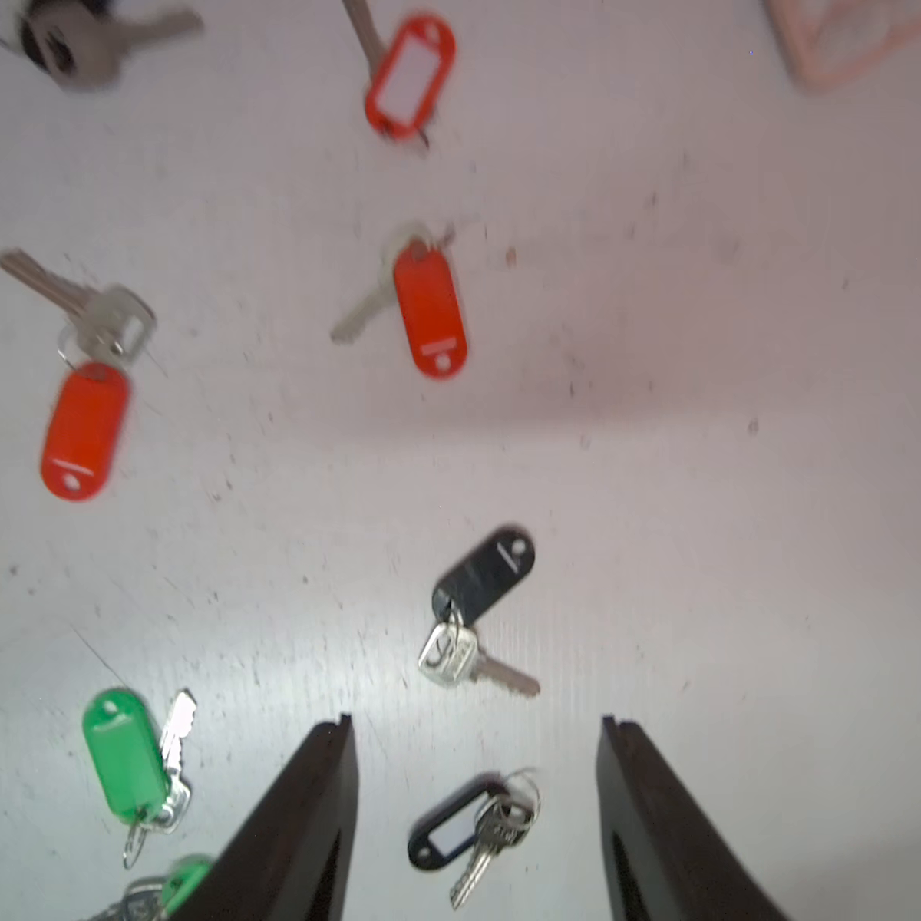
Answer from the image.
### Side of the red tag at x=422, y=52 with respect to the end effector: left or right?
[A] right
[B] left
B

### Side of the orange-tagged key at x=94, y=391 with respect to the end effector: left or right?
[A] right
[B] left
B

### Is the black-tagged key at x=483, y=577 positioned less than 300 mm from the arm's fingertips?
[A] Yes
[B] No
A

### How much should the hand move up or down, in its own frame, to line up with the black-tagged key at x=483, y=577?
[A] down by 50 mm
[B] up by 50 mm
A

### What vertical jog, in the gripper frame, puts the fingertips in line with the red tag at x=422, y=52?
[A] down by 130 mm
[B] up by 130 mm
B

